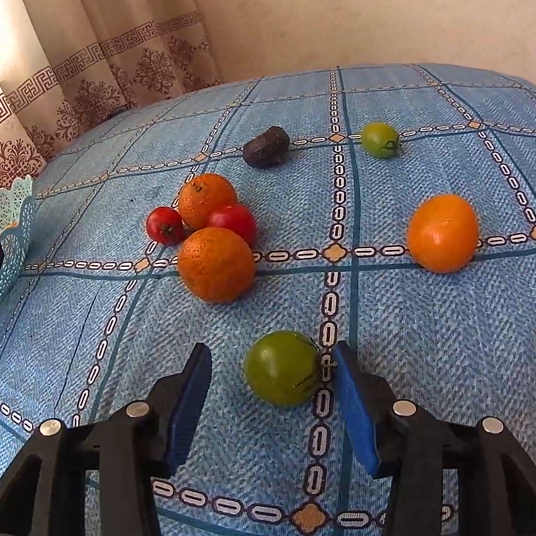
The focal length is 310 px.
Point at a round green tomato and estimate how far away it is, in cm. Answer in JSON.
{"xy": [280, 368], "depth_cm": 10.5}
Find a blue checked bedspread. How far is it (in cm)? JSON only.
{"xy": [492, 144], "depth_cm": 18.3}
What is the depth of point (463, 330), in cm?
11.6
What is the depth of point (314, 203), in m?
0.192
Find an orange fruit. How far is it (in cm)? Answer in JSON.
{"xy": [442, 230], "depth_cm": 12.3}
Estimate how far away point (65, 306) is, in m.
0.187
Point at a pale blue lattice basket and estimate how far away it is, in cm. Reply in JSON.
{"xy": [10, 228], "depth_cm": 18.5}
